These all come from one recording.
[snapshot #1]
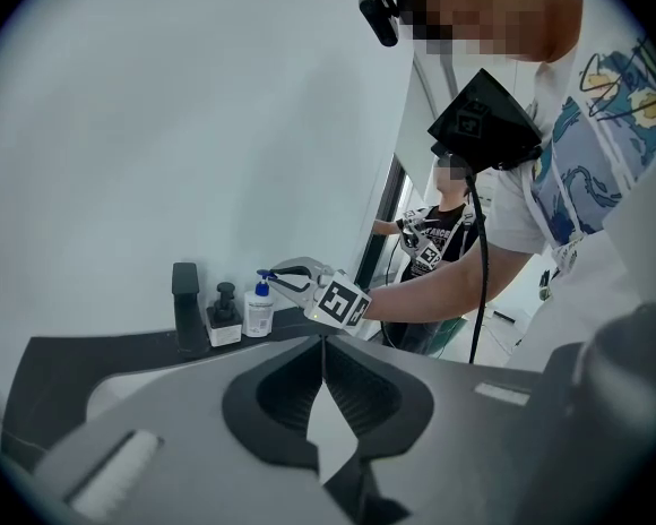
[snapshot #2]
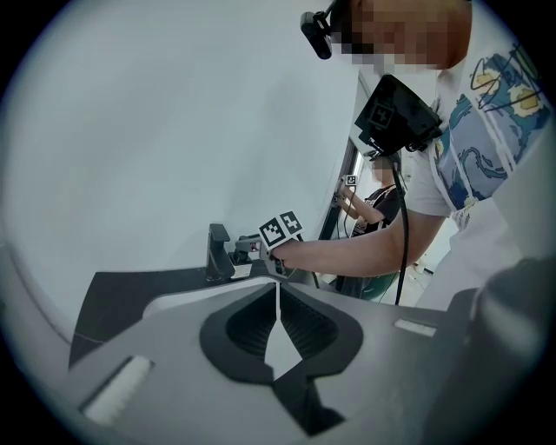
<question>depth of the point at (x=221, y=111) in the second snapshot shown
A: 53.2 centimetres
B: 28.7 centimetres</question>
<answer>B</answer>
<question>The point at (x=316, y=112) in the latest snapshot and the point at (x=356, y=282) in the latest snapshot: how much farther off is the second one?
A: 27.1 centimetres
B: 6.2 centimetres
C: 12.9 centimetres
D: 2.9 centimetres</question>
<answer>A</answer>
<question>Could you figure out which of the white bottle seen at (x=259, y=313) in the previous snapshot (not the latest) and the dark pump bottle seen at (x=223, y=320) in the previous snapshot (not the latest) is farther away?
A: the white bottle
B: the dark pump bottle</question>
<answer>A</answer>
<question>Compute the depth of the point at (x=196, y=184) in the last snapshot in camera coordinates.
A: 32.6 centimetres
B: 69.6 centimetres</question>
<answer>A</answer>
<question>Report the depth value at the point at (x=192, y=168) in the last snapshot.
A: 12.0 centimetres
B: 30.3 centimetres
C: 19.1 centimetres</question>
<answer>B</answer>
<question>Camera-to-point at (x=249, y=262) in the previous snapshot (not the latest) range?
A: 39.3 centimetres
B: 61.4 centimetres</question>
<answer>A</answer>
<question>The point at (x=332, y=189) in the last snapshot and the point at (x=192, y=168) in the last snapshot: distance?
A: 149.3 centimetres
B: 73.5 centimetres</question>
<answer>B</answer>
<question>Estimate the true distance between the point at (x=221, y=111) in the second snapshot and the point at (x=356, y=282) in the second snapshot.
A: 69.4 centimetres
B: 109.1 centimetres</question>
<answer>B</answer>
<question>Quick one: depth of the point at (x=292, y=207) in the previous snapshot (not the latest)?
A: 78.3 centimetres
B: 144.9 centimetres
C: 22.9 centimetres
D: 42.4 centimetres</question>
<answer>D</answer>
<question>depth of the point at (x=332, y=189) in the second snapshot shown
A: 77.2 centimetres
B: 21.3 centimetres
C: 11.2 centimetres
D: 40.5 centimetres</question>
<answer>A</answer>
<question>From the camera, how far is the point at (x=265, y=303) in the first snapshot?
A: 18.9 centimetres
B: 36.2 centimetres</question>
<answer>B</answer>
